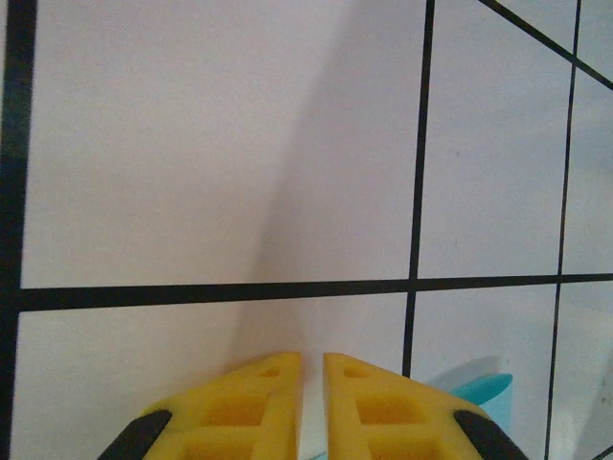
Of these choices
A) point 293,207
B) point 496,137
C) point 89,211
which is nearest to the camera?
point 89,211

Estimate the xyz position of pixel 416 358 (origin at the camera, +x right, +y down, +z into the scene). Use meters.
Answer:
(0.035, 0.040, 0.120)

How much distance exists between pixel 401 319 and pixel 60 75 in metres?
0.10

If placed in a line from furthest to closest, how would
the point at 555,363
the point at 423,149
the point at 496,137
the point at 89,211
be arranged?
the point at 555,363
the point at 496,137
the point at 423,149
the point at 89,211

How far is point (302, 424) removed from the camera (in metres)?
0.10

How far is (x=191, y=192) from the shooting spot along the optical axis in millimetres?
79

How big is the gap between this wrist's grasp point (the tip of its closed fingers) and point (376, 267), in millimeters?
34

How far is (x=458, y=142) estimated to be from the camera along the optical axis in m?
0.13

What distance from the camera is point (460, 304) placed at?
0.431 feet

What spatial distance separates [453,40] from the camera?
12.4 centimetres

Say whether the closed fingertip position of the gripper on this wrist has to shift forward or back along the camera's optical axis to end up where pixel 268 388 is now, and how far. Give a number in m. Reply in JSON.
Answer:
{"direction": "back", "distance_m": 0.022}

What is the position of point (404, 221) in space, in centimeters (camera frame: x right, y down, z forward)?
(3.0, -0.3, 11.4)

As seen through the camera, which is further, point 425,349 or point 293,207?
point 425,349

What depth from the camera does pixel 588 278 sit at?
19.0cm

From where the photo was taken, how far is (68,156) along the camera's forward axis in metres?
0.07

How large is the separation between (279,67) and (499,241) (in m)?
0.11

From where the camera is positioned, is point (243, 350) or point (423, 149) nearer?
point (243, 350)

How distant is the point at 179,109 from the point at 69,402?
5.9 cm

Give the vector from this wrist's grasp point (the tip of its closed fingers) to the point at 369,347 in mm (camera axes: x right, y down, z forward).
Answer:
(17, -1, 15)

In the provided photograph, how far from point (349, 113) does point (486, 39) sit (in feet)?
0.24

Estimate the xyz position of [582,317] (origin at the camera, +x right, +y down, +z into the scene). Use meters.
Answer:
(0.139, 0.043, 0.188)

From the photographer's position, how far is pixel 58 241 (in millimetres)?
66

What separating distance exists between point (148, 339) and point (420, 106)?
0.323 ft

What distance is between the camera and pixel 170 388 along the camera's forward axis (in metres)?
0.08

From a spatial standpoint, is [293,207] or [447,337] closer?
[293,207]

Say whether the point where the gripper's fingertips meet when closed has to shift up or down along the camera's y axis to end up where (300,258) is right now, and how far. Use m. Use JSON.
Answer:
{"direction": "up", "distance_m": 0.028}
